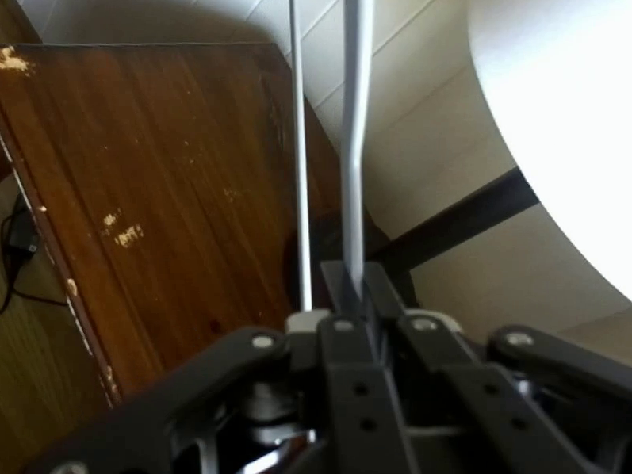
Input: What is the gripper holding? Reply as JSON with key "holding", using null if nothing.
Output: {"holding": null}
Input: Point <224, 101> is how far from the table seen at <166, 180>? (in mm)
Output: It's about 137 mm.
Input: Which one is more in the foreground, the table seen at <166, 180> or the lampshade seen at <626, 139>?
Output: It looks like the lampshade is nearer.
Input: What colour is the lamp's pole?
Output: The lamp's pole is black.
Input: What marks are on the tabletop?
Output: The tabletop has pale chipped patches where the finish has worn away.
